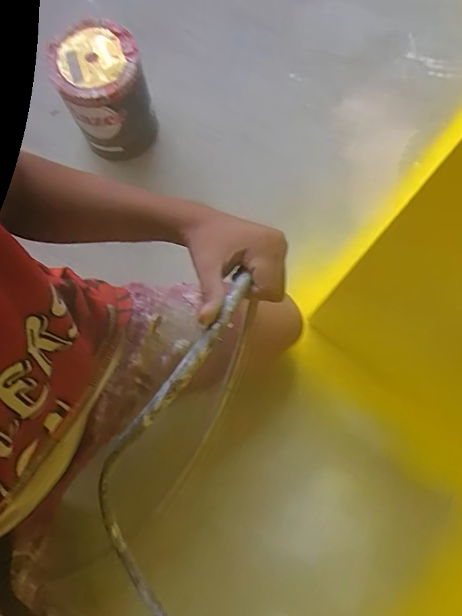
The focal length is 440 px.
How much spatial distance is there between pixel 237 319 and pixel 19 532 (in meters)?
0.380

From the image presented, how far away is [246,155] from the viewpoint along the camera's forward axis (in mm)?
1093

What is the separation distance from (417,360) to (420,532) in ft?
0.960

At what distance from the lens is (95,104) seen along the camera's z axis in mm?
784

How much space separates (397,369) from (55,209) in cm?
63.0

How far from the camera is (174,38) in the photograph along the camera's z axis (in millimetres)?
1095

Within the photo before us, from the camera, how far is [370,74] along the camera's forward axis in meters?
1.049

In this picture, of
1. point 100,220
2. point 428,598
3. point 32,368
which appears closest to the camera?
point 32,368

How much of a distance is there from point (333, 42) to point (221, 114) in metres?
0.347

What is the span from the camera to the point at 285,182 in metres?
1.066

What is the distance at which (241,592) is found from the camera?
0.767 m

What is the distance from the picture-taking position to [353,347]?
32.59 inches

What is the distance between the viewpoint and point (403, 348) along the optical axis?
782 millimetres

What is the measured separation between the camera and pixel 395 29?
1104 mm

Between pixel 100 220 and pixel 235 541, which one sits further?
pixel 235 541

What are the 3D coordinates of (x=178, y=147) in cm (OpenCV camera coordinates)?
(-14.2, -43.1, 117.2)

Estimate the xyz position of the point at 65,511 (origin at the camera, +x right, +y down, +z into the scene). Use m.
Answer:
(-0.291, 0.357, 0.768)

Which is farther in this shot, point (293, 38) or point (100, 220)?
point (293, 38)

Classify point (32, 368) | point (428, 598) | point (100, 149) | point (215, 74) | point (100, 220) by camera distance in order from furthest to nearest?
point (215, 74) > point (100, 149) > point (428, 598) > point (100, 220) > point (32, 368)

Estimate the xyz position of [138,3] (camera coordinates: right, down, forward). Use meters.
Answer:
(-0.232, -0.762, 1.094)

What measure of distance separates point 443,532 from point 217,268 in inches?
26.32

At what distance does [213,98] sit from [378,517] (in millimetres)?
999

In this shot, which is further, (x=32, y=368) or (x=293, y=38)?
(x=293, y=38)
